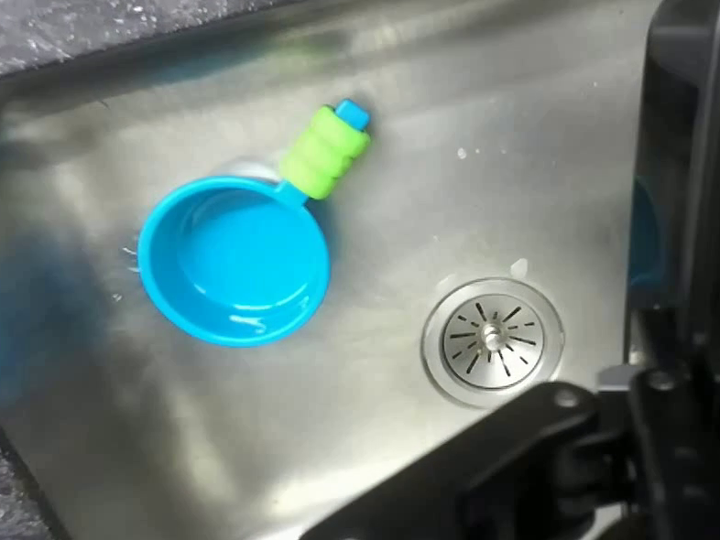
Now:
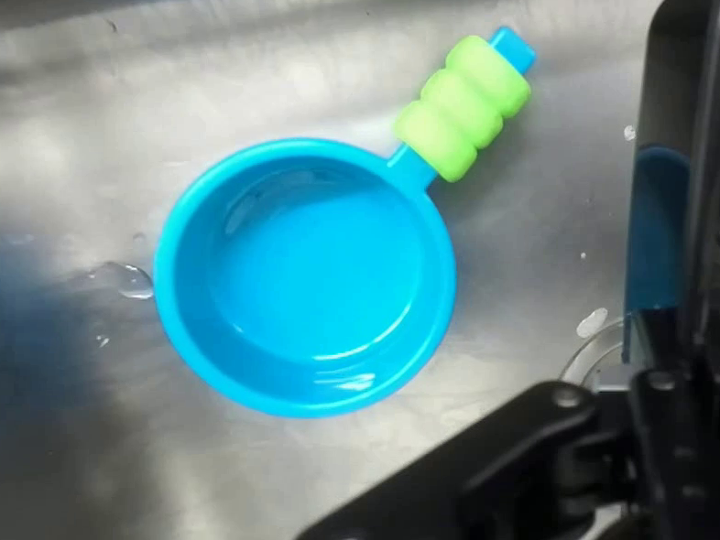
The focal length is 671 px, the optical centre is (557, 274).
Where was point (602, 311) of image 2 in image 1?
[451, 277]
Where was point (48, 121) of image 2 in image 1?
[73, 165]
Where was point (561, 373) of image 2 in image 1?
[425, 319]
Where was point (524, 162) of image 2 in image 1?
[385, 178]
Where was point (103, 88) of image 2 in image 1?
[106, 143]
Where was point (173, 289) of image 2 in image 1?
[153, 269]
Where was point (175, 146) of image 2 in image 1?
[152, 177]
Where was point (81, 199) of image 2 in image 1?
[97, 211]
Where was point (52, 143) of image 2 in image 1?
[77, 178]
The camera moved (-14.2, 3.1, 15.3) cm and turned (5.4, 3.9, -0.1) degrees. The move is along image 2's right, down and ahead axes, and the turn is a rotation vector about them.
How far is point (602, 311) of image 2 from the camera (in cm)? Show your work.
Match in image 1: (451, 277)
Lens distortion: small
Corrected for the turn = (451, 277) rotated by (-5.4, -3.9, 0.1) degrees = (403, 341)
Parallax in x = 403 − 602 = -199 px
Pixels from centre = 403 − 557 = -154 px
Depth = (focal length × move right − pixels from centre × move ahead) / parallax = (671 × (-14.2) − (-154) × 15.3) / (-199) = (-9528.2 − (-2356.2)) / (-199) = -7172 / (-199) = 36.0 cm
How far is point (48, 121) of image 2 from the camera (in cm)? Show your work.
Match in image 1: (73, 165)
Lens distortion: small
Corrected for the turn = (73, 165) rotated by (-5.4, -3.9, 0.1) degrees = (6, 224)
Parallax in y = 224 − 121 = 103 px
Pixels from centre = 224 − 274 = -50 px
Depth = (focal length × move down − pixels from centre × move ahead) / parallax = (671 × 3.1 − (-50) × 15.3) / 103 = (2080.1 − (-765)) / 103 = 2845.1 / 103 = 27.6 cm
